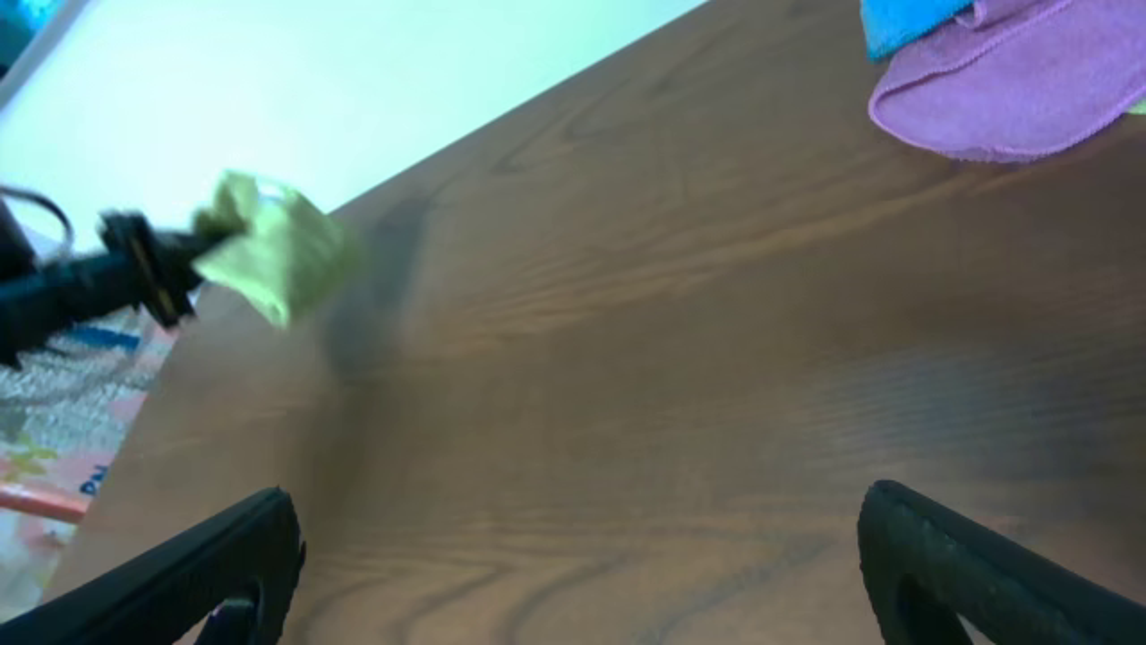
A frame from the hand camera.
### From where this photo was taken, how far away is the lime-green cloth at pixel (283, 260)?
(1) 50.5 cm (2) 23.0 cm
(1) 50.5 cm

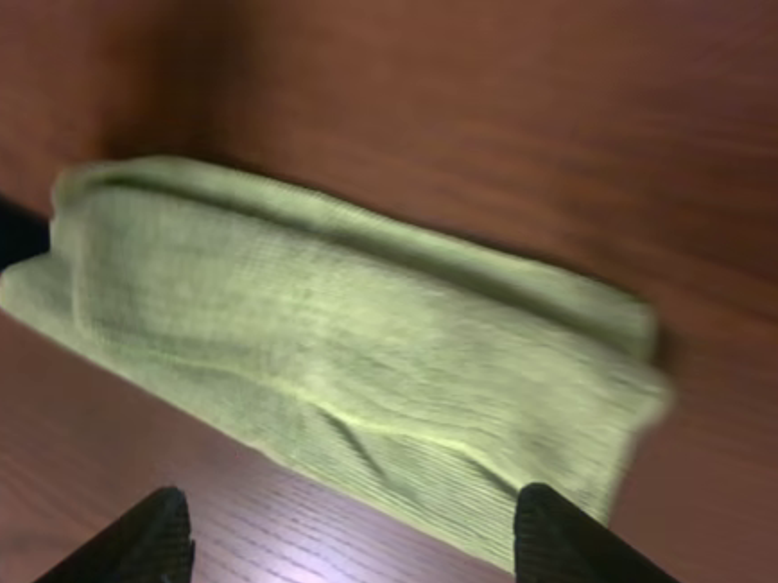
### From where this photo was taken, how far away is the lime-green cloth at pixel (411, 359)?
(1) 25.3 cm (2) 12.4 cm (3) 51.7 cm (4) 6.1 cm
(1) 25.3 cm

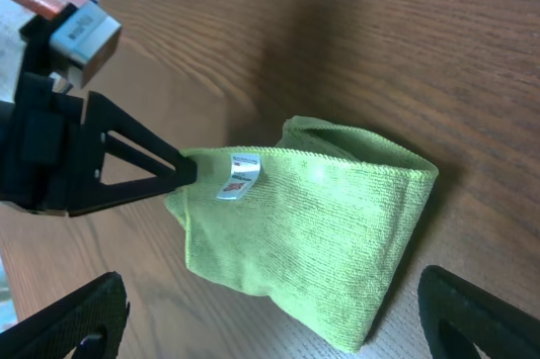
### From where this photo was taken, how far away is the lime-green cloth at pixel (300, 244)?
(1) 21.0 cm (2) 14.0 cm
(1) 21.0 cm

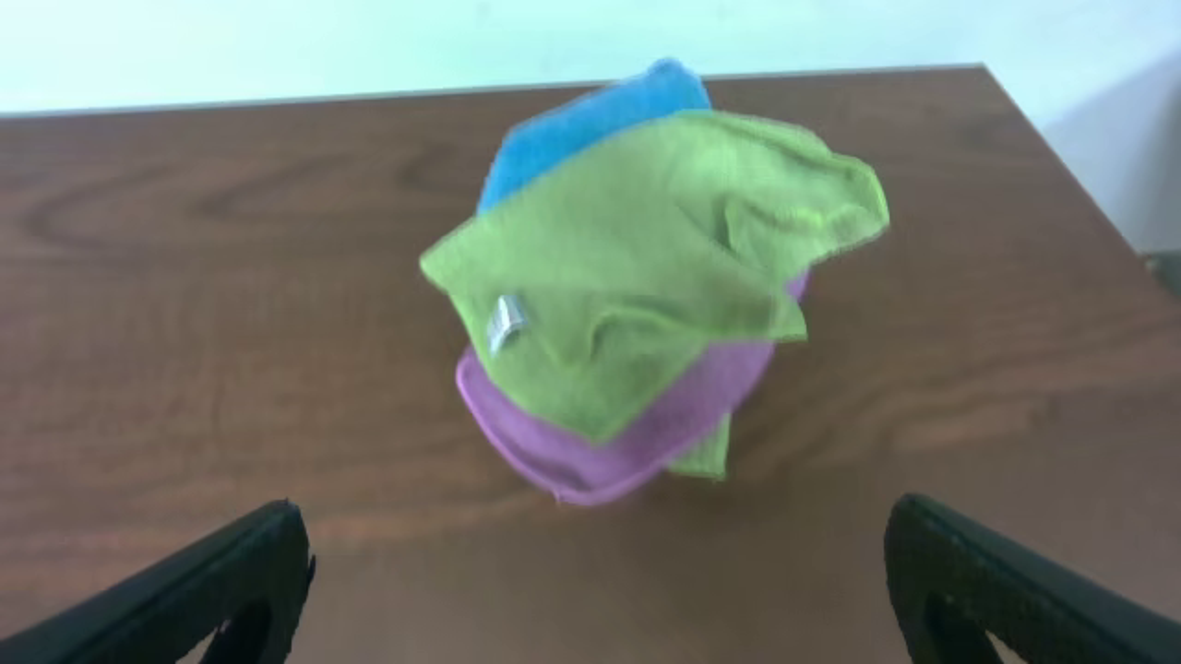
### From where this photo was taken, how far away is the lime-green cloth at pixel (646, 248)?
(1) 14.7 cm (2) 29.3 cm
(2) 29.3 cm

